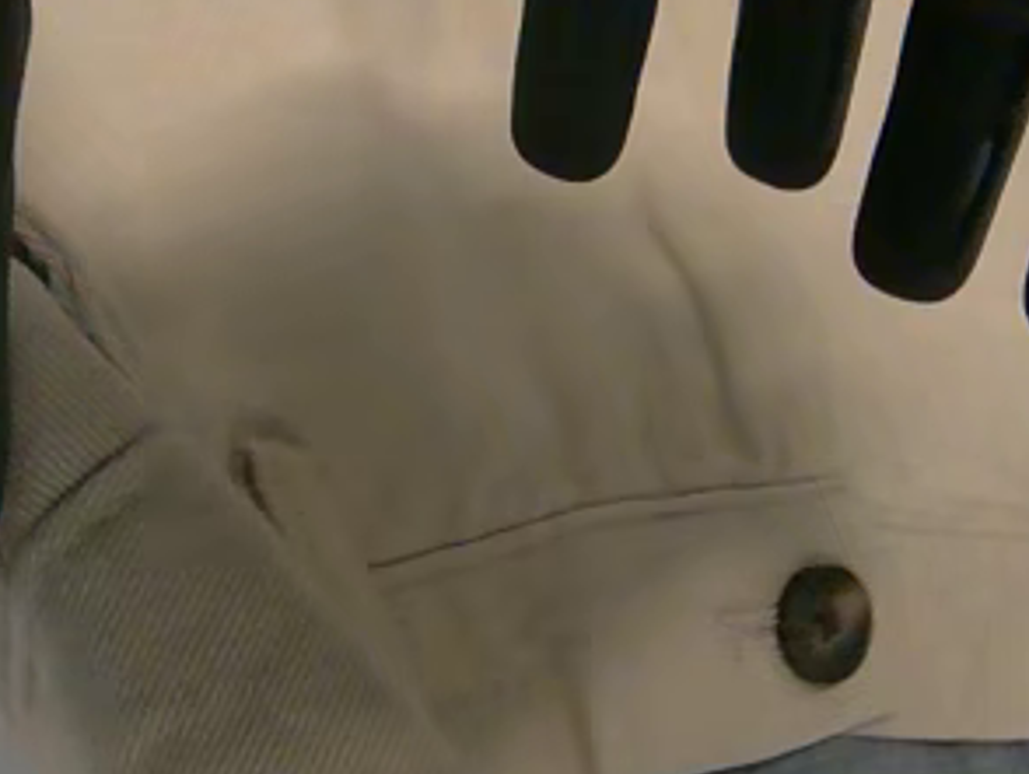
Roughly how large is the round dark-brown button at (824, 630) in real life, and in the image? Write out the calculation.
True span ≈ 2.1 cm
Edge pixels: (824, 565), (824, 688)
Span in the image = 688 - 565 = 123 px
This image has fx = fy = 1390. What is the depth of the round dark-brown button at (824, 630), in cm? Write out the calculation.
Depth = focal length × true span / span in the image = 1390 × 2.1 / 123 = 23.7 cm
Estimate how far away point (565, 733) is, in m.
0.198
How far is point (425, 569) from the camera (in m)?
0.200
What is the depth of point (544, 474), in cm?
21.4
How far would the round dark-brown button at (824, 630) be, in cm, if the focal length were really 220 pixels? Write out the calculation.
Depth = focal length × true span / span in the image = 220 × 2.1 / 123 = 3.8 cm
